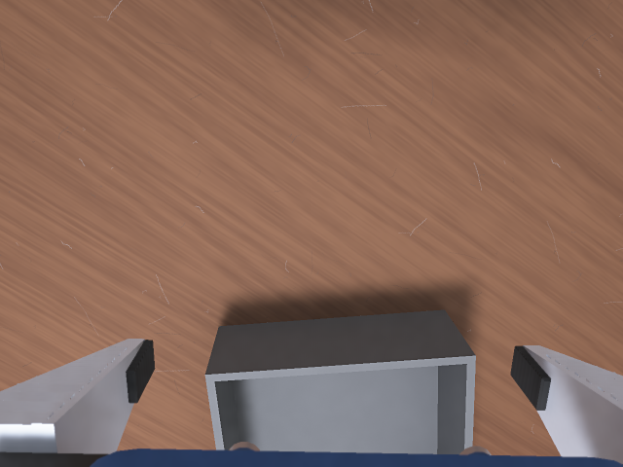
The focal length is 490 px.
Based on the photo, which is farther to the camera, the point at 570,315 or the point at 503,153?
the point at 570,315

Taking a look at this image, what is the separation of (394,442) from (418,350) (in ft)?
0.37

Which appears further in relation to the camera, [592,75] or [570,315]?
[570,315]

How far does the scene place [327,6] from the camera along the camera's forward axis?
27.5 centimetres

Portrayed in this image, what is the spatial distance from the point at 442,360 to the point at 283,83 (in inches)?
7.17

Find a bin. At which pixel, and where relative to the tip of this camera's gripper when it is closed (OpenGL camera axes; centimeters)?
(344,399), offset (1.7, -8.5, -22.2)

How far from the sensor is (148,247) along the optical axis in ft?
1.02

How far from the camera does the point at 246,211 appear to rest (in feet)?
1.01

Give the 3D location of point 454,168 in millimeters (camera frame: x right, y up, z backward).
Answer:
(87, 40, -306)

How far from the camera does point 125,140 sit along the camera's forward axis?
0.29m

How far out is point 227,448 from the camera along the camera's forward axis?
0.30 meters

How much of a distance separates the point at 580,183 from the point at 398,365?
16.1 cm

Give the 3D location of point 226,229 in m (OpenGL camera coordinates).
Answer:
(-0.054, 0.003, -0.311)

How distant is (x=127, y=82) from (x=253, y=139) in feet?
0.26

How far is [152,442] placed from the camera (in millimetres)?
356

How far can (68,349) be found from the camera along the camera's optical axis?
331mm

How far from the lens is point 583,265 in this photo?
1.079 feet
